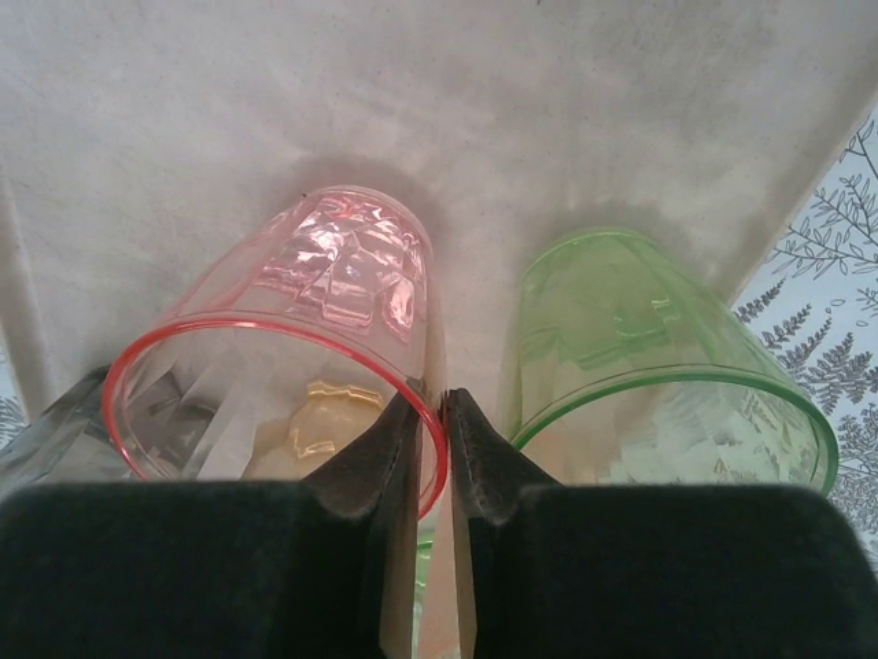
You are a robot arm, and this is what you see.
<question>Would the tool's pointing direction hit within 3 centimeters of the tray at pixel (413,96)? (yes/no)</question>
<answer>no</answer>
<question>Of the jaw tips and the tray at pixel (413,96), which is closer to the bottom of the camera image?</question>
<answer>the jaw tips</answer>
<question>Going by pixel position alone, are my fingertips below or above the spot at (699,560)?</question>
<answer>above</answer>
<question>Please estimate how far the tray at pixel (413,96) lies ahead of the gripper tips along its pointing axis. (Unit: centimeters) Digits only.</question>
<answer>8.1</answer>
